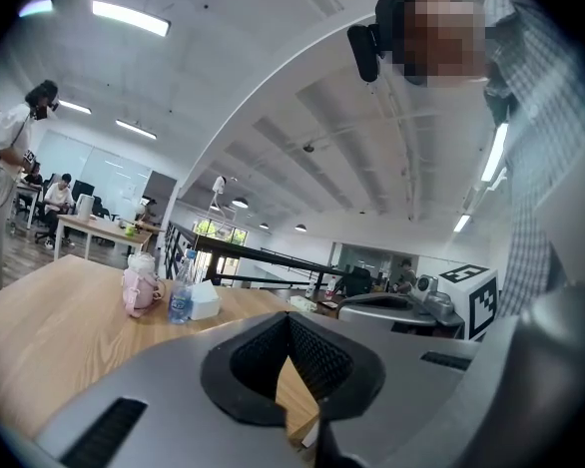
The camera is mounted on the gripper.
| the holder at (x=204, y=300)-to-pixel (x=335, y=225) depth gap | 5.97 metres |
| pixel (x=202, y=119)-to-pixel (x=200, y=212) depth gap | 3.54 metres |
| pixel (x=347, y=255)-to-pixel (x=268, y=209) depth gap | 1.23 metres |
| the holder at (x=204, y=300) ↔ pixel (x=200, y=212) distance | 7.41 metres |
